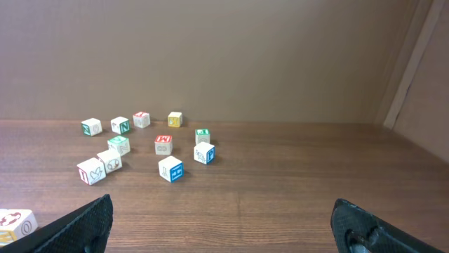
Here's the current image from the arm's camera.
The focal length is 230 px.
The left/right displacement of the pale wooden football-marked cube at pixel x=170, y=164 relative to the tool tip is 9.1cm left.
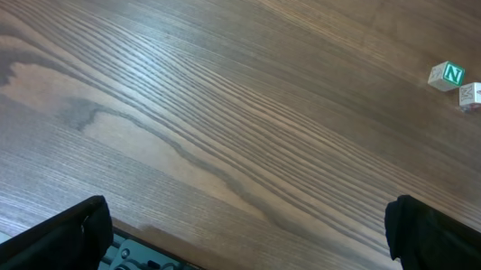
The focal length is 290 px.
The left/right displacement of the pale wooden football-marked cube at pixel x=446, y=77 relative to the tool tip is 27.1cm right.
